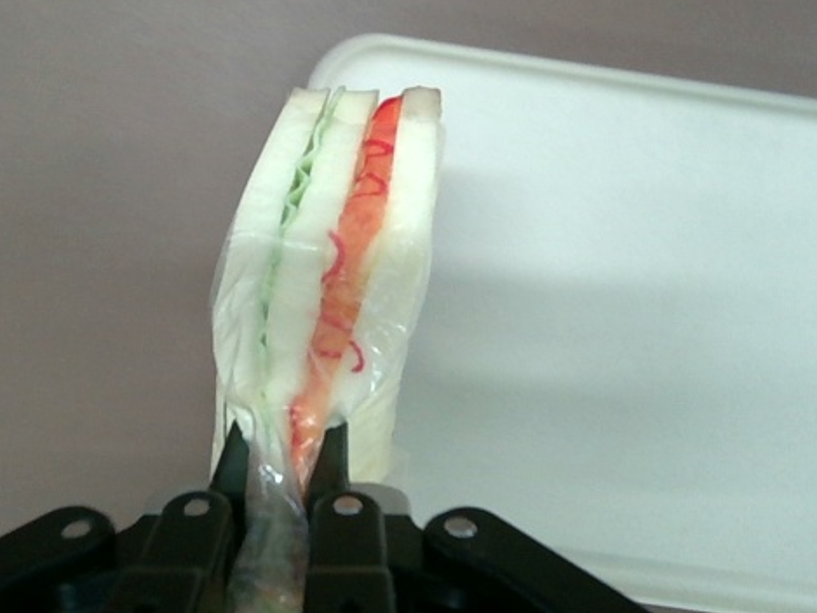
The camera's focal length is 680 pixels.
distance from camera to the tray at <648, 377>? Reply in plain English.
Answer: The tray at <648, 377> sits about 340 millimeters away.
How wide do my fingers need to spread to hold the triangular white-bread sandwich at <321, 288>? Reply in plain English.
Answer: About 47 millimeters.
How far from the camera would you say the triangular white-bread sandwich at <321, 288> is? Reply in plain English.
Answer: 152 millimeters, roughly.
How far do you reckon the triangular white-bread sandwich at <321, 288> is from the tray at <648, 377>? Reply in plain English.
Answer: Close to 253 millimeters.
